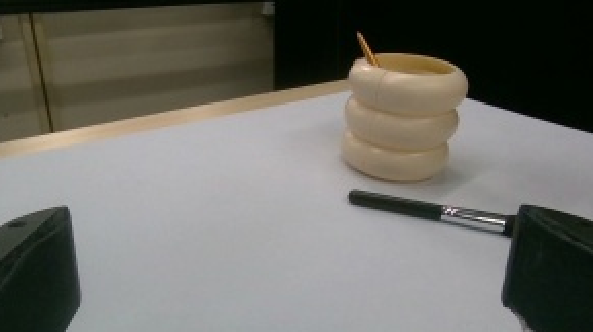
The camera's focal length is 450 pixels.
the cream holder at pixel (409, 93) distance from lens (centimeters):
36.4
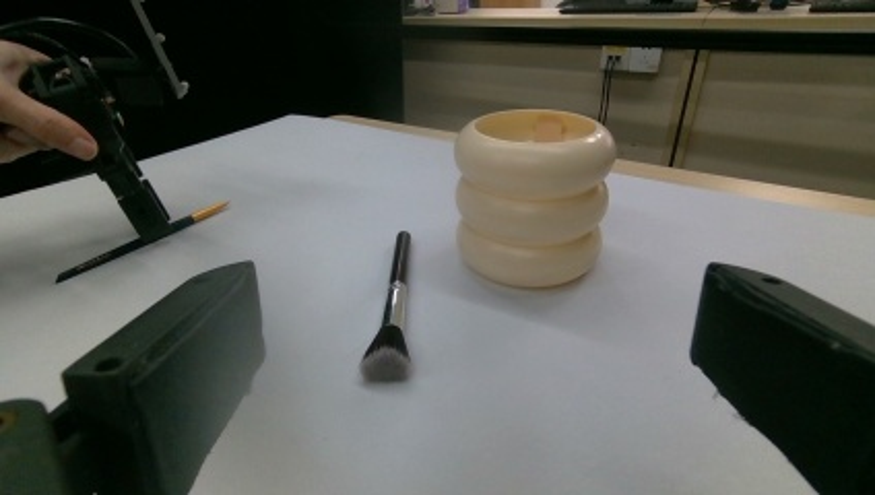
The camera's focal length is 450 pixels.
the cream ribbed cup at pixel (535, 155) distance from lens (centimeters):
25.4
